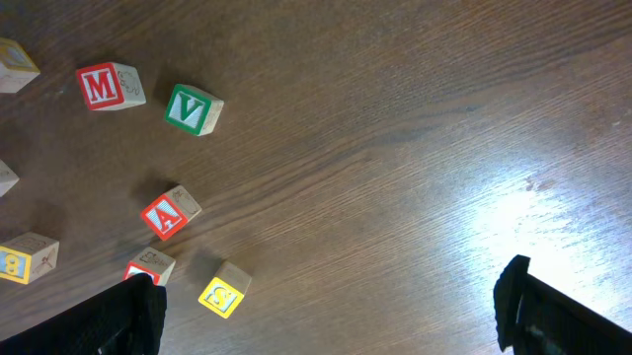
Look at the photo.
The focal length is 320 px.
Query: To drag the cube at (30, 251) away from the block at (194, 108), should I pull it rightward in the picture?
Result: No.
Query: After mirroring the image left-to-right, would the cube at (30, 251) sit to the right or left of the block at (194, 108)?
Result: Right.
